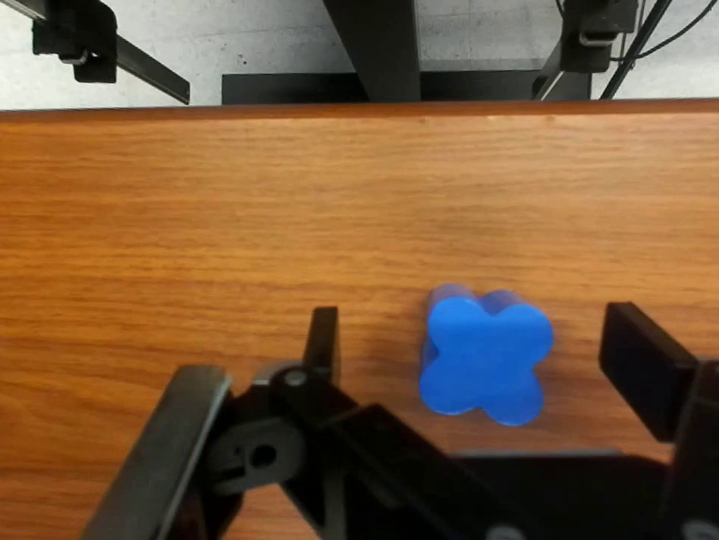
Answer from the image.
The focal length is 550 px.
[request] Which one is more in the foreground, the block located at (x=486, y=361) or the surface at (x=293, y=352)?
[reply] The block located at (x=486, y=361) sits closer.
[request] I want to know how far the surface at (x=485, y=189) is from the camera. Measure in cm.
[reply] Looks like 20.1 centimetres.
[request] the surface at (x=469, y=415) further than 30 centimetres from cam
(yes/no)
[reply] no
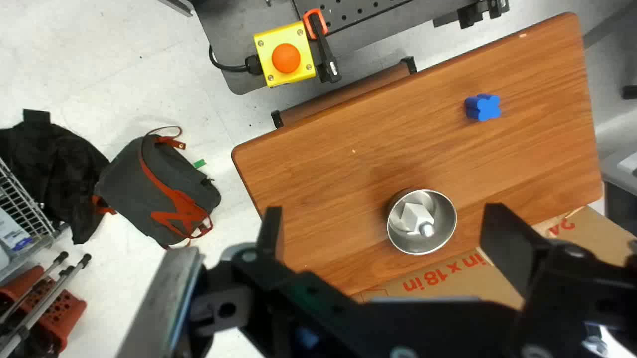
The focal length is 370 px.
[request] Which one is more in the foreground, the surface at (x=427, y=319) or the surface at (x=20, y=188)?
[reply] The surface at (x=427, y=319) sits closer.
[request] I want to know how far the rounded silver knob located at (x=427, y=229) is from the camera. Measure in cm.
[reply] Looks like 59.5 centimetres.
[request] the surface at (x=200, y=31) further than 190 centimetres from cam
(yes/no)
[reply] no
